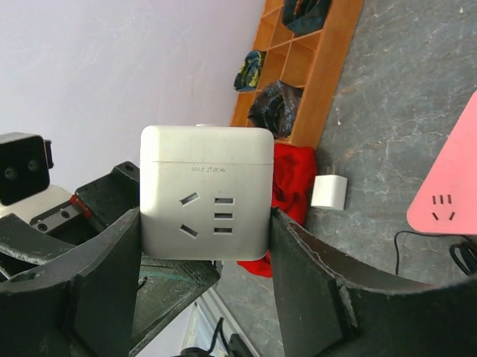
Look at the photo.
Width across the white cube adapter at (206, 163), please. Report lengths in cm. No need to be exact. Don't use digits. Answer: five centimetres
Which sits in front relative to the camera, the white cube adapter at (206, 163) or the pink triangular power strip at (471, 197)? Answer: the white cube adapter
